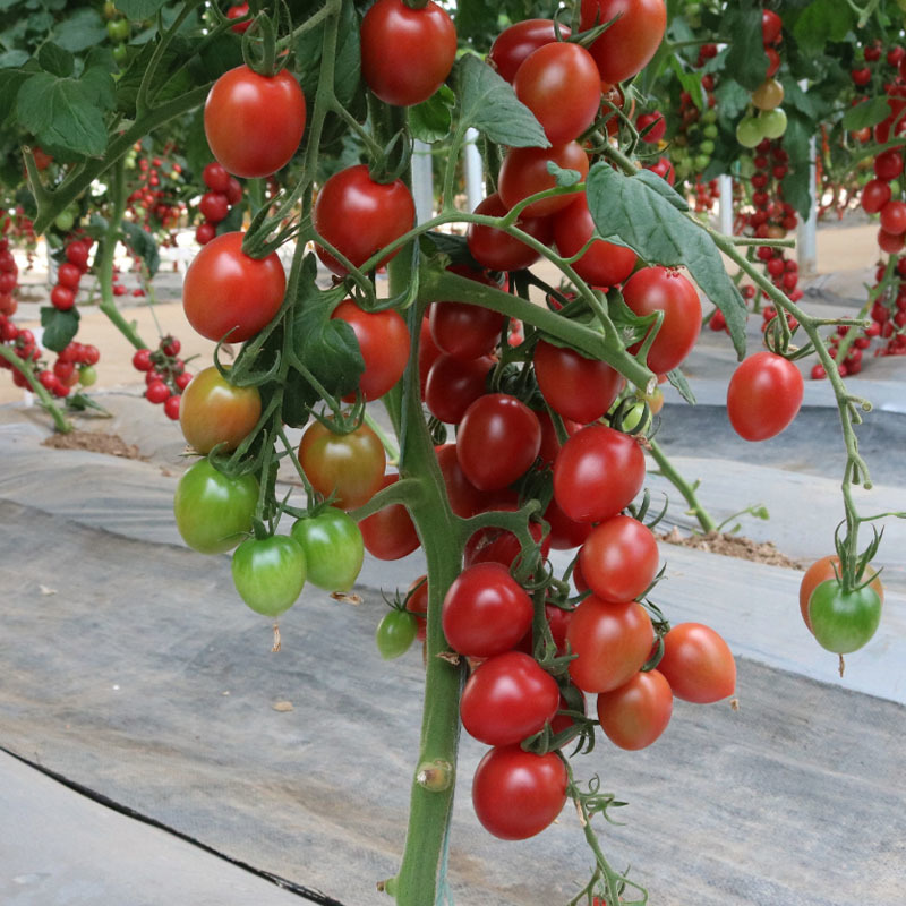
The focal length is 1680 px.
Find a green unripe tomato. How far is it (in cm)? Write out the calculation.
Pixel: (214, 507)
Endpoints: (210, 553), (218, 471)
Span in pixels = sqrt((218 - 210)**2 + (553 - 471)**2) = 82 px
Real span ~ 3.0 cm
Depth = focal length * real span / span in pixels = 1680 * 3.0 / 82 = 61.5 cm
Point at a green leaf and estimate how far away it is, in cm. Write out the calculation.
Pixel: (663, 237)
Endpoints: (590, 171), (744, 314)
Span in pixels = sqrt((744 - 590)**2 + (314 - 171)**2) = 210 px
Real span ~ 7.3 cm
Depth = focal length * real span / span in pixels = 1680 * 7.3 / 210 = 58.4 cm
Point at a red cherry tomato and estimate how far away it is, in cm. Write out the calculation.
Pixel: (254, 120)
Endpoints: (244, 176), (264, 76)
Span in pixels = sqrt((264 - 244)**2 + (176 - 76)**2) = 102 px
Real span ~ 3.6 cm
Depth = focal length * real span / span in pixels = 1680 * 3.6 / 102 = 59.3 cm
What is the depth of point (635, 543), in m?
0.65
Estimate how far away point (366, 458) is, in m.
0.64
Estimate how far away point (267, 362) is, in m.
0.63
